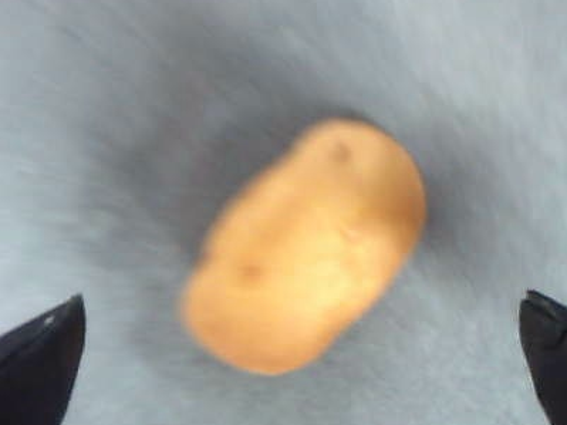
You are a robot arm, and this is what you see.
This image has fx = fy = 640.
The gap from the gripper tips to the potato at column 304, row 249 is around 0.08 metres.
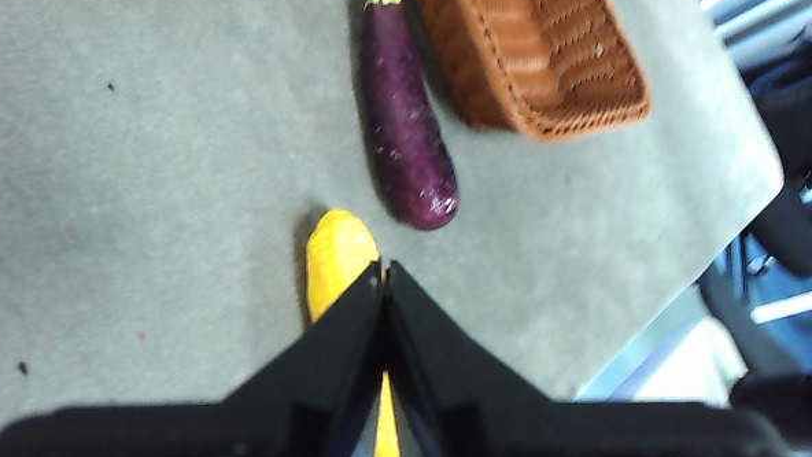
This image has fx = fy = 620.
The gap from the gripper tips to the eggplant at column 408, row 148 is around 0.22 metres.
